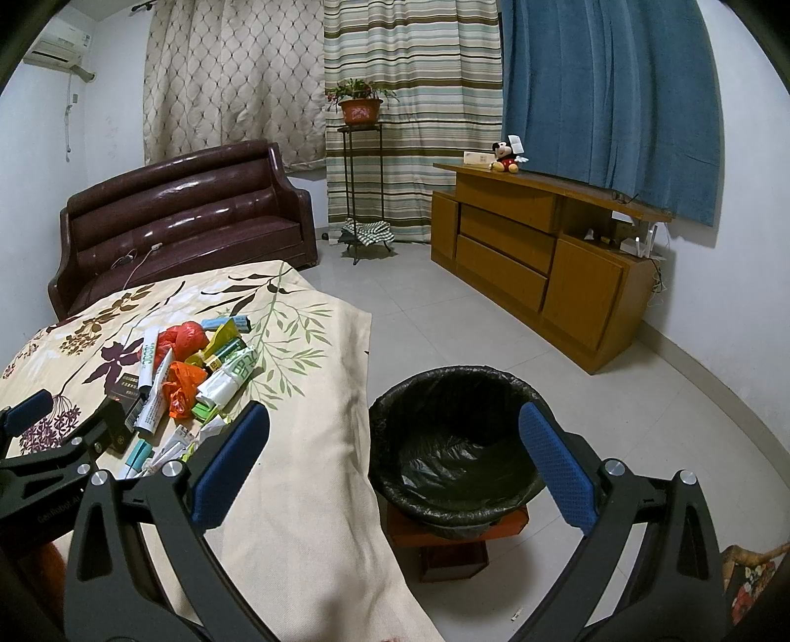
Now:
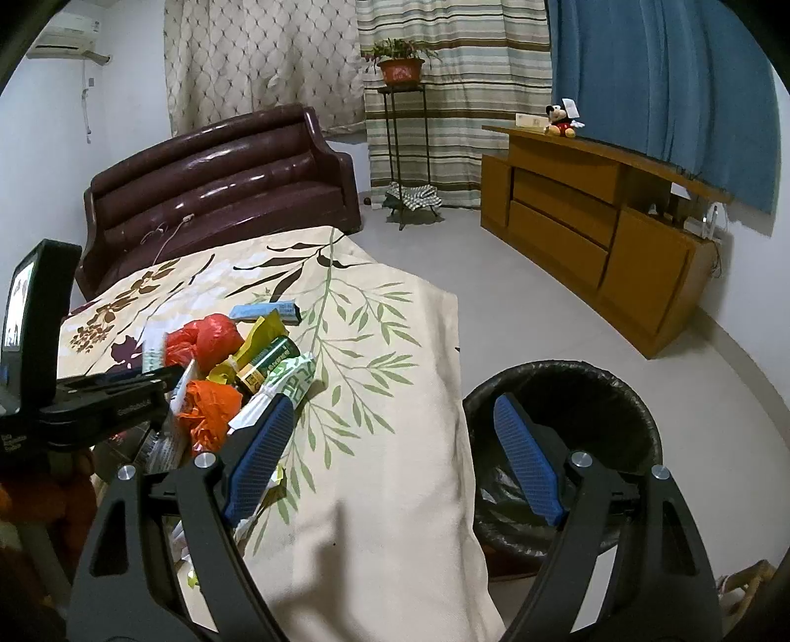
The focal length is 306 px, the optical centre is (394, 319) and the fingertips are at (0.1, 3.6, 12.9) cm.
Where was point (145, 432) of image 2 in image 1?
[135, 400]
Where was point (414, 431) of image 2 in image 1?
[318, 396]
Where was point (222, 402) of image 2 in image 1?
[193, 375]
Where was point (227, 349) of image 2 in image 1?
[198, 345]
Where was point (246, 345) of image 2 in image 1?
[211, 344]
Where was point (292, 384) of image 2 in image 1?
[240, 366]
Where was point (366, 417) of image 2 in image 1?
[287, 387]
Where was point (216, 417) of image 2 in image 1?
[188, 385]
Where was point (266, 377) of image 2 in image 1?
[223, 362]
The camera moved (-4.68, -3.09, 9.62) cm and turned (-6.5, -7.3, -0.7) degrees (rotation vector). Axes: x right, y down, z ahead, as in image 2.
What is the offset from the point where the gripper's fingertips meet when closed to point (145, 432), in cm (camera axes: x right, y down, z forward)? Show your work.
In image 1: (135, 400)
Lens distortion: too large to triangulate
Estimated depth ~ 15.4 cm
Right of the camera ~ -18.1 cm
Down from the camera ~ 8.2 cm
Offset = (right, down, depth) - fingertips = (-18.1, 8.2, 15.4) - (0.1, 3.6, 12.9) = (-18.2, 4.6, 2.5) cm
Between the fingers? no
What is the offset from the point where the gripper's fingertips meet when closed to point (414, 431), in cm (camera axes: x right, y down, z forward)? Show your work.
In image 1: (318, 396)
Lens distortion: small
Corrected for the turn = (318, 396) rotated by (6.5, 7.3, 0.7) degrees = (359, 358)
Shift in y = 358 - 431 = -73 px
Pixels from centre = 358 - 319 = 39 px
Depth = (focal length * move down - pixels from centre * move ahead) / shift = (306 * (-3.09) - 39 * 9.62) / (-73) = (-945.54 - 375.18) / (-73) = -1320.72 / (-73) = 18.1 cm
Right of the camera ~ 1.2 cm
Down from the camera ~ 7.0 cm
Offset = (right, down, depth) - fingertips = (1.2, 7.0, 18.1) - (0.1, 3.6, 12.9) = (1.1, 3.4, 5.2) cm
Between the fingers? no
